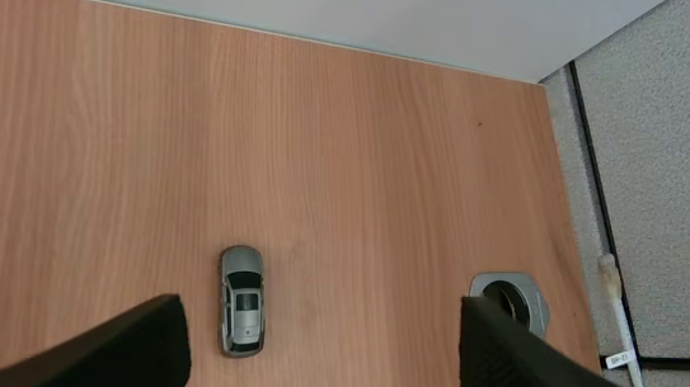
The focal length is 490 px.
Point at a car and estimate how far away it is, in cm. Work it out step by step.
Position in the image: (242, 263)
Endpoints: (242, 245), (242, 357)
Size in the image = 357 − 245 = 112 px
Actual size ≈ 6.8 cm
Distance = focal length × actual size / size in the image = 490 × 6.8 / 112 = 29.8 cm
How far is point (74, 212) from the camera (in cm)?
29.1
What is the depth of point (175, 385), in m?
0.11
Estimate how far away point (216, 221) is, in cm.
32.8
